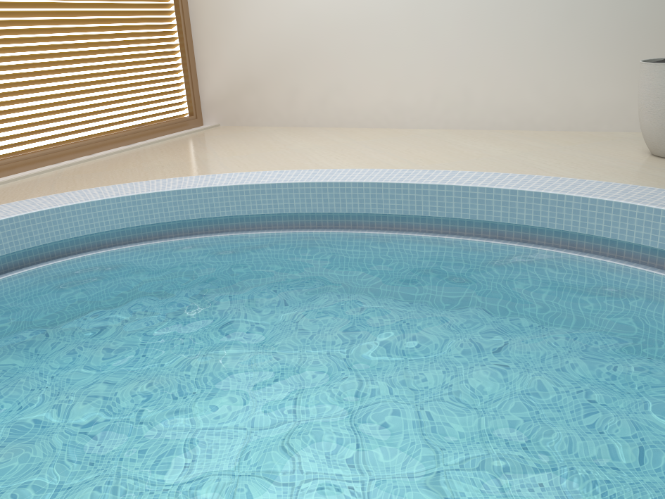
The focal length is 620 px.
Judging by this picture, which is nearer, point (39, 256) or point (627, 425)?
point (627, 425)

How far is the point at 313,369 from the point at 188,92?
5.31 m

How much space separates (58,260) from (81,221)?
0.90ft

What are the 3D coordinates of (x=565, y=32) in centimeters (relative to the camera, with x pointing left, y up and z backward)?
(-198, 184, -525)

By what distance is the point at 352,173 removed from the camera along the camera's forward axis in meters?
4.05

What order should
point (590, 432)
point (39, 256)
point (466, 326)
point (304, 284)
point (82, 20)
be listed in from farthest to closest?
point (82, 20), point (39, 256), point (304, 284), point (466, 326), point (590, 432)

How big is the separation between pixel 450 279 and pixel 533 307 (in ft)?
1.61

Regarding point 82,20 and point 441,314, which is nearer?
point 441,314

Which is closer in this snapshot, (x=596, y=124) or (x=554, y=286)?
(x=554, y=286)

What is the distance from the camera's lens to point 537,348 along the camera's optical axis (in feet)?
8.06

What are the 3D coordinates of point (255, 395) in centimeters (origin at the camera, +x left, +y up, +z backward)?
(28, -53, -226)

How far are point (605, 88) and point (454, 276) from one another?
10.1 ft

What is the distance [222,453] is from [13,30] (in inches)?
184

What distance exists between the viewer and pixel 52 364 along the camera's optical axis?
2.58 meters

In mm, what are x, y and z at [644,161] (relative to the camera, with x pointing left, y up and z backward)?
(-2137, 602, -4234)

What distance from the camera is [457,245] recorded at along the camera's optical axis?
143 inches

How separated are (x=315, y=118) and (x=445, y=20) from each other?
5.45 ft

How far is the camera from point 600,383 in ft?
7.20

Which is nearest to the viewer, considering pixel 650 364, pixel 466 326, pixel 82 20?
pixel 650 364

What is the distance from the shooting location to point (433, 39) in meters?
5.75

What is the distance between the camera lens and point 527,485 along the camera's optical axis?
68.5 inches

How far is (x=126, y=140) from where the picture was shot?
616 cm

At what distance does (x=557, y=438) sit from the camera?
192 cm
